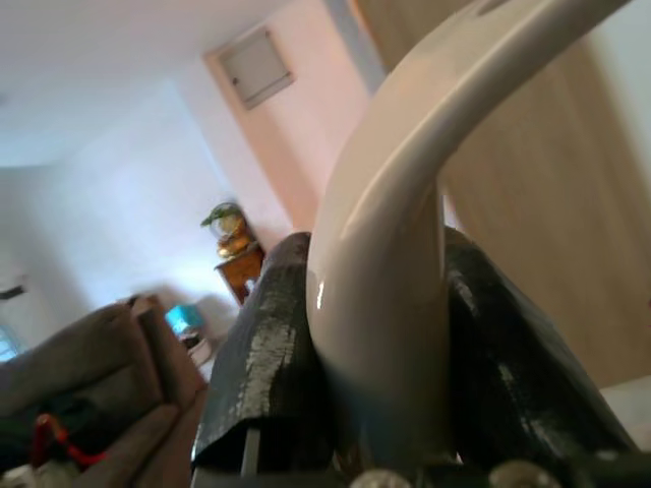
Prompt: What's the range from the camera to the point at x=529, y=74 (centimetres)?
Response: 8.3

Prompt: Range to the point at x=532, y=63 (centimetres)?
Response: 7.5

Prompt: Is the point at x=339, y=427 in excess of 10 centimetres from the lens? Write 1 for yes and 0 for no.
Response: 0

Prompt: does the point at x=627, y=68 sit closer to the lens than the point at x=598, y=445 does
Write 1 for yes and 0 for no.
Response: 0

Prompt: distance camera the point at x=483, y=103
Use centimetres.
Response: 7.7

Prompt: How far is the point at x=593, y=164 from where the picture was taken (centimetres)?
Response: 97.9

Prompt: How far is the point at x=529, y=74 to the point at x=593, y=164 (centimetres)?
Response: 108.7

